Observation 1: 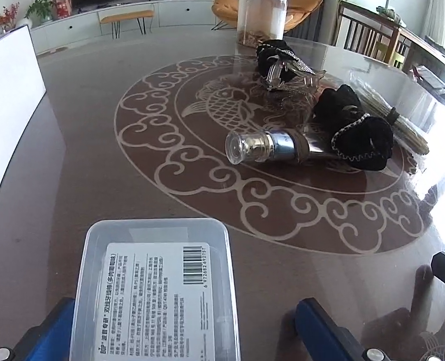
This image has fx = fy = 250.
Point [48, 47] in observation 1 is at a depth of 197.9cm.
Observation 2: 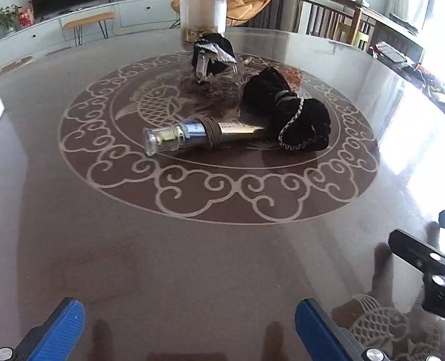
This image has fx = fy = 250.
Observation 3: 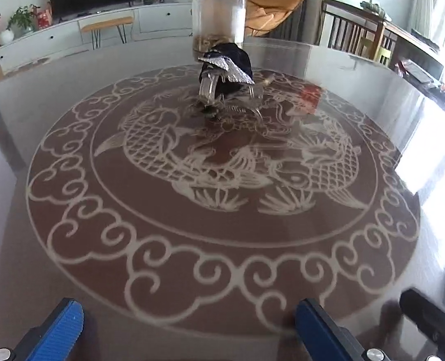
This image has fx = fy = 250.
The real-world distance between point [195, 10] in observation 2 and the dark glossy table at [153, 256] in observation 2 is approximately 43.9cm.
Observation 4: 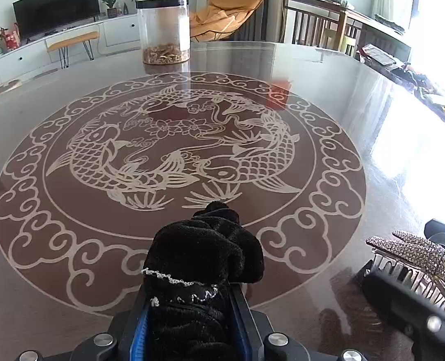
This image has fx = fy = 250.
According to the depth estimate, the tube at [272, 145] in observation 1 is 16.0cm from the camera.
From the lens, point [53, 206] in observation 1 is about 13.7cm away.
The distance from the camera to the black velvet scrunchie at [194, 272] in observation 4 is 9.6cm.
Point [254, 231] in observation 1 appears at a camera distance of 14.1cm.
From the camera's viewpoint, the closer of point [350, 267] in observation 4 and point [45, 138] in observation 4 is point [350, 267] in observation 4.
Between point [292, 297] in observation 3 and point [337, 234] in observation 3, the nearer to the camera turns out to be point [292, 297] in observation 3.
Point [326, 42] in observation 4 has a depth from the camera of 185.6cm.
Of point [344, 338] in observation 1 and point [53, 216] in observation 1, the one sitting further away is point [53, 216] in observation 1.
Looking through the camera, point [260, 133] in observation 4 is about 24.3cm away.
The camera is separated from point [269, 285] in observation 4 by 13.1cm.
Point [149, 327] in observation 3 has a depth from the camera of 9.7cm.
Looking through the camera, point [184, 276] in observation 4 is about 9.5cm away.
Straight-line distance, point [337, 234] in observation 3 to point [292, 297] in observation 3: 5.6cm.
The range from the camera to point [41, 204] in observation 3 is 13.9cm.
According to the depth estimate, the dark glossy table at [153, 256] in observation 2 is 14.7cm from the camera.
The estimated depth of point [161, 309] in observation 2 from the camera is 12.5cm.
